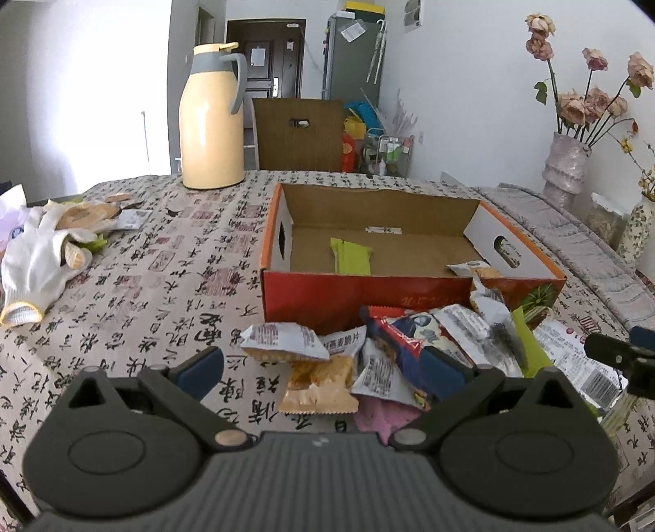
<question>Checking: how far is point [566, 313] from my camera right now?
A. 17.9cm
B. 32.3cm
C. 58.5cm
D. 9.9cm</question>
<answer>B. 32.3cm</answer>
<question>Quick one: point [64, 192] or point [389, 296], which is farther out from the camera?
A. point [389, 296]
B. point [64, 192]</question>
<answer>B. point [64, 192]</answer>
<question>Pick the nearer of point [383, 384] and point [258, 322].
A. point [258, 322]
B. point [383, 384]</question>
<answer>B. point [383, 384]</answer>
